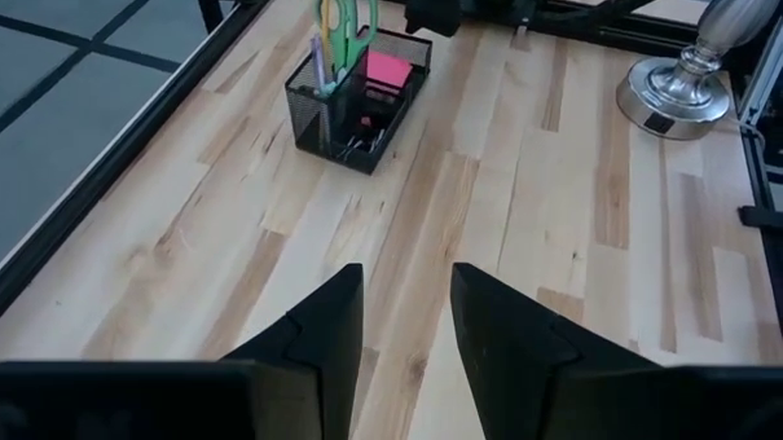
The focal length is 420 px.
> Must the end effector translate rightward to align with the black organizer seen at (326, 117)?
no
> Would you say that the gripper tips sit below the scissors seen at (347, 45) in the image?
yes
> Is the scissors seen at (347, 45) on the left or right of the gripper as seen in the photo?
left
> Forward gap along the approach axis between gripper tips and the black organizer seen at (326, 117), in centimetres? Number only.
37.8
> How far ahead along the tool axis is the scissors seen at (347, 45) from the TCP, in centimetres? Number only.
40.7
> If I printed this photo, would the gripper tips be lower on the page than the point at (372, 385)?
no
